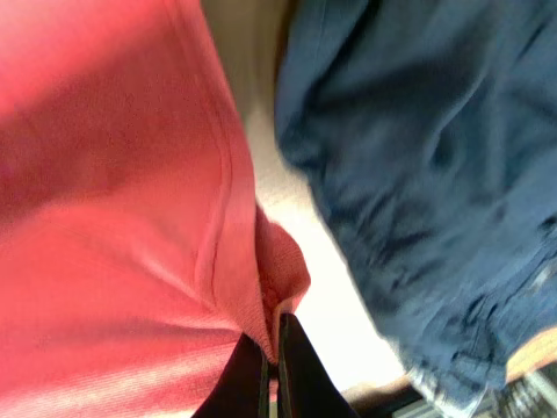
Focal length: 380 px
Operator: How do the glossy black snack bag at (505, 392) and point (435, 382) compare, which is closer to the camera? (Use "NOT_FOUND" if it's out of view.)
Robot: NOT_FOUND
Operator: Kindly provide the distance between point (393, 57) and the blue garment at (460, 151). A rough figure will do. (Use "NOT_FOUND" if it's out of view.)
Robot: approximately 6 centimetres
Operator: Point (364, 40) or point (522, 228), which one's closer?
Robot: point (364, 40)
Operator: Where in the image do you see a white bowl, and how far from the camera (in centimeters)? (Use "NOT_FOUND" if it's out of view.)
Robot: NOT_FOUND
